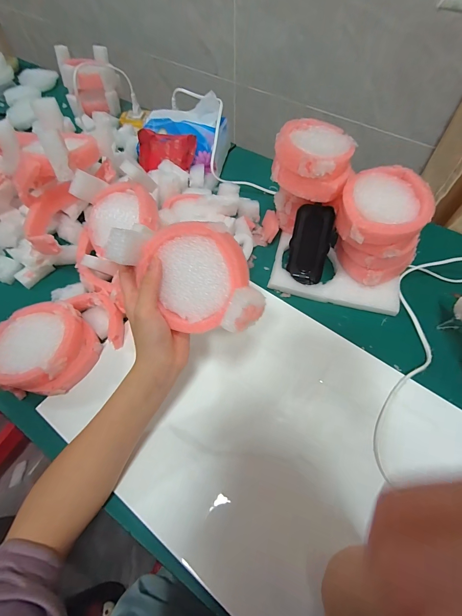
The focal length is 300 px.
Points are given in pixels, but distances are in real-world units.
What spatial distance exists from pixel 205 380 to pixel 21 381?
197 millimetres

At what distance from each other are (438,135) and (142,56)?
72.8cm

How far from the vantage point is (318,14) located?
0.506 meters

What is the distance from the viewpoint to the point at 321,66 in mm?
553

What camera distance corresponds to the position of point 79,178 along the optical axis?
1.259 feet

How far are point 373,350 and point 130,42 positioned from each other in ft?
3.085

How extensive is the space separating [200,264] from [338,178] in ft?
0.734

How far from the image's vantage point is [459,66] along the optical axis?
1.455 feet

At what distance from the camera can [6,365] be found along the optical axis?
33.2cm

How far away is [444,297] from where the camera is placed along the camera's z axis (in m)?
0.438

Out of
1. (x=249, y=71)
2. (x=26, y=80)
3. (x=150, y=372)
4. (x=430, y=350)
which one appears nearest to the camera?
(x=150, y=372)

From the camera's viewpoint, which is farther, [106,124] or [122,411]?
[106,124]

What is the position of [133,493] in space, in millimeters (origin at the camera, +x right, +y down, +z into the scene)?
(-101, 191, 309)

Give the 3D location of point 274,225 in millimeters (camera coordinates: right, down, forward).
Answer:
(67, -126, 458)

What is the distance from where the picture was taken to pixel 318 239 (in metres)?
0.427

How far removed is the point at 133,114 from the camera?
2.009ft

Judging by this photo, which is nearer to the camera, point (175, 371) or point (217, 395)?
point (175, 371)

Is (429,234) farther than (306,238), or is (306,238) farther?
(429,234)

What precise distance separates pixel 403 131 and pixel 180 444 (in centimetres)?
62.0

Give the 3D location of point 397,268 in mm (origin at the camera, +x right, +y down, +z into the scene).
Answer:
(225, -54, 406)

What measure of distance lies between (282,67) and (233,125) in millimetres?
174

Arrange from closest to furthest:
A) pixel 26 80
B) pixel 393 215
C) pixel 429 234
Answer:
pixel 393 215 → pixel 429 234 → pixel 26 80

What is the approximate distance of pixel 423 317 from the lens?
1.363ft
